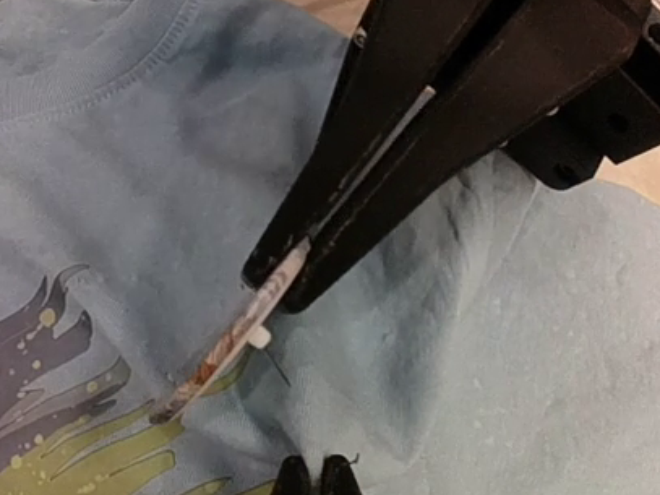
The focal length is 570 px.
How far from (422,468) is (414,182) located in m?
0.088

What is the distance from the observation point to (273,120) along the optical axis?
183mm

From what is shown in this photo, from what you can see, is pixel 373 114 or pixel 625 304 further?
pixel 625 304

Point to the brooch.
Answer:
(221, 359)

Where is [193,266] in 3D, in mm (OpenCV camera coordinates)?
(-39, 6, 160)

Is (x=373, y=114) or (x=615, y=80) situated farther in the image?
(x=615, y=80)

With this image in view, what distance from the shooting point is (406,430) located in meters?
0.146

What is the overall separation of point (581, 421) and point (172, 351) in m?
0.122

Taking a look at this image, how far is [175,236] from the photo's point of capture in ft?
0.538

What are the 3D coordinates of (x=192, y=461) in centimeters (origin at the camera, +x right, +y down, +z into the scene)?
(-3.4, 5.5, 13.6)

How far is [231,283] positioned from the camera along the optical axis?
0.158 m

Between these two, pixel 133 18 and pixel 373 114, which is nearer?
pixel 373 114

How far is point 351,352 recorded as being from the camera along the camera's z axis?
15.5 cm

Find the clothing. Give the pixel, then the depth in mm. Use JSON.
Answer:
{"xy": [30, 177], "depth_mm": 165}

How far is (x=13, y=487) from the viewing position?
0.405 feet

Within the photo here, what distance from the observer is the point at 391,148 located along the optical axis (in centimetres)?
9.0

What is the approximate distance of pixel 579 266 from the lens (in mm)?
186

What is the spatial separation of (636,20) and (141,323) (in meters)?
0.138

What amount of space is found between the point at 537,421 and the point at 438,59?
117 millimetres
